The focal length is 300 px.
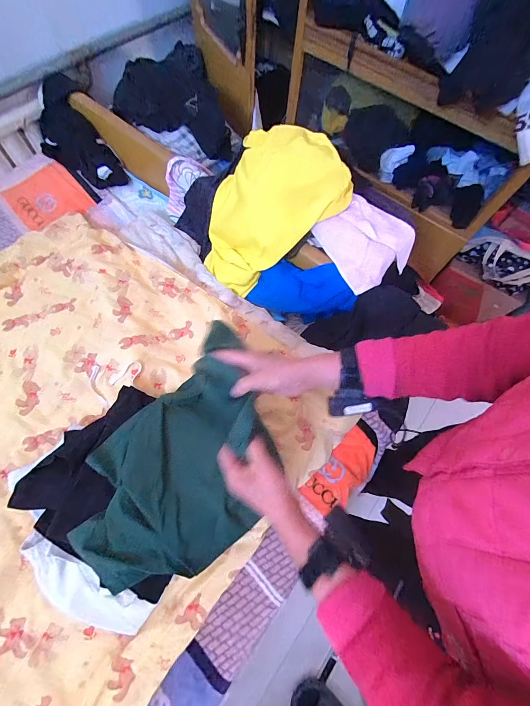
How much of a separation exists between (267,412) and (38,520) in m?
0.519

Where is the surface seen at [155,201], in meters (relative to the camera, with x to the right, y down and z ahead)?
(-0.368, -0.508, 1.004)

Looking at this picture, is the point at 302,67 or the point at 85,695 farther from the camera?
the point at 302,67

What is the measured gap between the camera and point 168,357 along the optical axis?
764 mm

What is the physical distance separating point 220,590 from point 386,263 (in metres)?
0.841

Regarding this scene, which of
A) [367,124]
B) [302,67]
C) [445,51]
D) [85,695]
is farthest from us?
[367,124]

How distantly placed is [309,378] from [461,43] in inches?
36.59

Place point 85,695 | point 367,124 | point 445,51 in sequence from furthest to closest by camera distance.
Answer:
1. point 367,124
2. point 445,51
3. point 85,695

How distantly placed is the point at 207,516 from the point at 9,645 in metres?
0.412

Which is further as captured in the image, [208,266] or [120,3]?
[120,3]

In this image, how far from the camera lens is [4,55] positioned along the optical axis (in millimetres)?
1302

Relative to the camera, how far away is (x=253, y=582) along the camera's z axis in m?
0.654

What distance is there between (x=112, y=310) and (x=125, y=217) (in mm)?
383

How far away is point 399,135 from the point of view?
46.78 inches

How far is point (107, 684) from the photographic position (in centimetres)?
57.5

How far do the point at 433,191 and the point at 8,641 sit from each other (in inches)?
67.04

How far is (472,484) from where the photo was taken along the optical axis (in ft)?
0.873

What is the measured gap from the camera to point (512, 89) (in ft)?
2.543

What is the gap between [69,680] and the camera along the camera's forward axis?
56.9cm

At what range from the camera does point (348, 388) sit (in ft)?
1.388

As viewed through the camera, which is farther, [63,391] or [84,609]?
[63,391]

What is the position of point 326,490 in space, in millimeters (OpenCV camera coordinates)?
(147, 331, 720)

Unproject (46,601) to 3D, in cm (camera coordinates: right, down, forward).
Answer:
(-42.5, 48.4, 58.4)
